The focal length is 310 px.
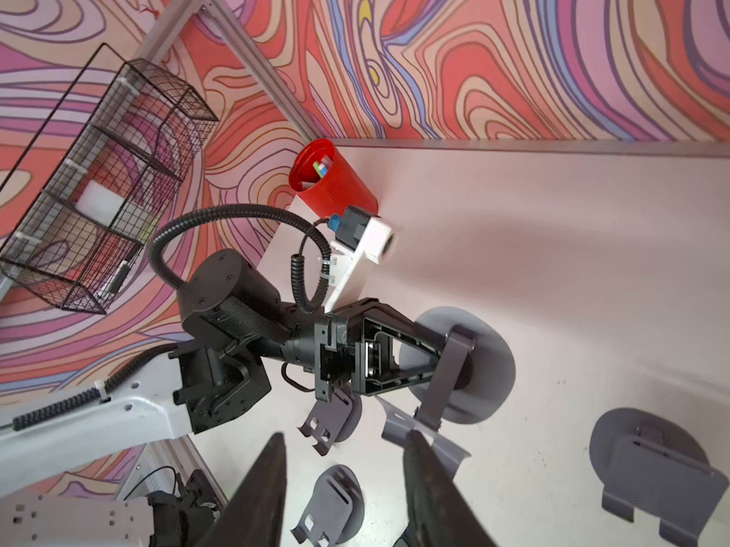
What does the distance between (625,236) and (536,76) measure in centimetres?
23.8

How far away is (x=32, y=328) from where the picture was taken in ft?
1.686

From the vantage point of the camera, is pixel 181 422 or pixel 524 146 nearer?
pixel 181 422

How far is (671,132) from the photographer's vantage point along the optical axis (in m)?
0.431

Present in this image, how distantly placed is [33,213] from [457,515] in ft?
2.229

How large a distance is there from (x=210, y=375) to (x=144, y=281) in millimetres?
481

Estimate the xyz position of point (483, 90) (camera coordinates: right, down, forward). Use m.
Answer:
(0.189, -0.276, 0.507)

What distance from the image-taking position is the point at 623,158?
0.441m

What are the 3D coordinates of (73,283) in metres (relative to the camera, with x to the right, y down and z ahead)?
(-0.519, 0.016, 0.518)

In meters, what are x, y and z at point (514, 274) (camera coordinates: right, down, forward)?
(0.209, 0.001, 0.447)

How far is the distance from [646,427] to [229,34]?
88.1 centimetres

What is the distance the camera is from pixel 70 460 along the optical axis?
0.793 ft

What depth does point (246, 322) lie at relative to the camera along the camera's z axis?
0.256m

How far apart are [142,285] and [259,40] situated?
1.818ft

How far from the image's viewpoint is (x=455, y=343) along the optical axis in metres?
0.220

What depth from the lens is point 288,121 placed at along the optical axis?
2.582 ft

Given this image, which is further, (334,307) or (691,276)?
(691,276)

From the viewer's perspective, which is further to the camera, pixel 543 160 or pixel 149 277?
pixel 149 277

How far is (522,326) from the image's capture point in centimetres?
41.6

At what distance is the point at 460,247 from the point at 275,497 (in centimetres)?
46.9

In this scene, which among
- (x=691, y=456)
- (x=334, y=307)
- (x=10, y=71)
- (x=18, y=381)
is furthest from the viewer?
(x=18, y=381)

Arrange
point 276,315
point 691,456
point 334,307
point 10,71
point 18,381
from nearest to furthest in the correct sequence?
point 334,307, point 276,315, point 691,456, point 10,71, point 18,381

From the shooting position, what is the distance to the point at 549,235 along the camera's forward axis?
446mm
